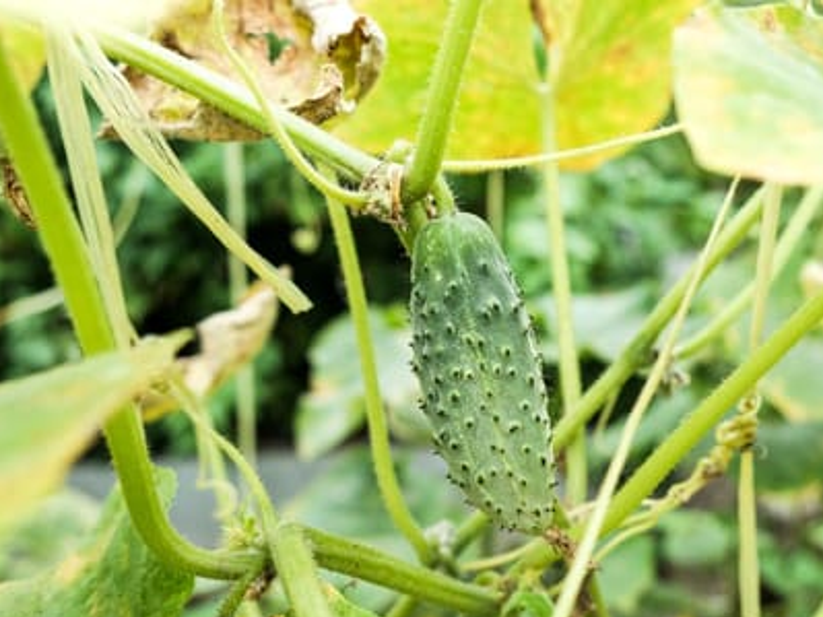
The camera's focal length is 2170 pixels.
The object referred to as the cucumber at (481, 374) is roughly 9.7 cm long.
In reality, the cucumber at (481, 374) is 3.6 cm wide.
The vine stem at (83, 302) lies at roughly 55.3 cm from the camera.
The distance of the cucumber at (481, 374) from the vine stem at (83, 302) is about 14.1 cm.
